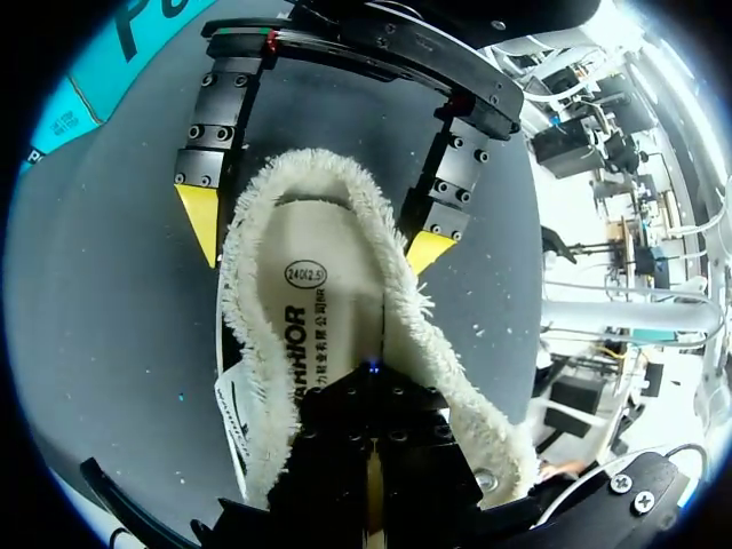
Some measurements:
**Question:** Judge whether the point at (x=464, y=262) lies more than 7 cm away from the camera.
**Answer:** Yes.

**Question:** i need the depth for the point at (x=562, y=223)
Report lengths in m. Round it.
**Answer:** 1.52

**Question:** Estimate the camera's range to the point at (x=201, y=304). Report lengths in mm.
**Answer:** 96

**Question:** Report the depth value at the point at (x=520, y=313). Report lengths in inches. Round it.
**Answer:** 8

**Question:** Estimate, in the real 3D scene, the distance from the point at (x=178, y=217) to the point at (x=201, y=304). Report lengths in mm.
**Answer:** 48

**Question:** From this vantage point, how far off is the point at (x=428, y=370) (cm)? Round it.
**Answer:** 9

